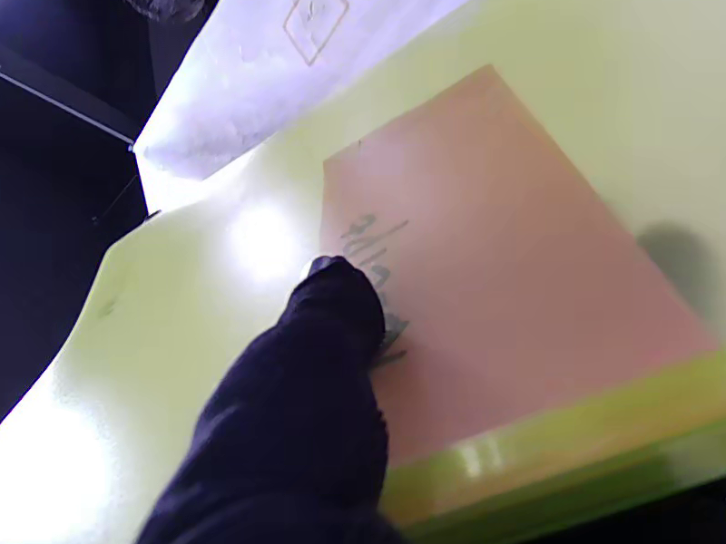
When the spot at pixel (x=74, y=224) and the spot at pixel (x=250, y=63) are compared by camera distance, the farther is the spot at pixel (x=74, y=224).
Comparing the spot at pixel (x=268, y=70) with the spot at pixel (x=160, y=202), the object at greater depth is the spot at pixel (x=160, y=202).
The estimated distance from the spot at pixel (x=250, y=63) to the spot at pixel (x=146, y=141) is 36.2 cm.
Along the camera's viewing axis, the spot at pixel (x=106, y=149) is 326.9 cm out.
